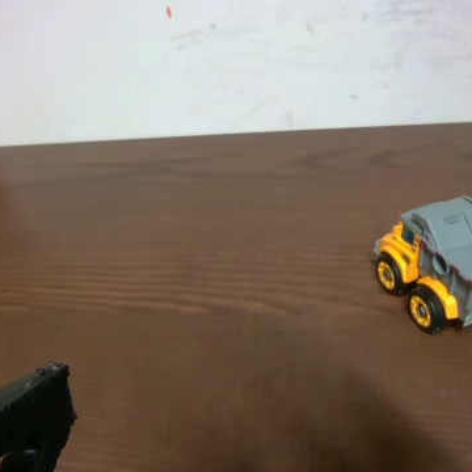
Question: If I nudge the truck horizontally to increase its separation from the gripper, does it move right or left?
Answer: Right

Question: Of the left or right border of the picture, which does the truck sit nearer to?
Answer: Right

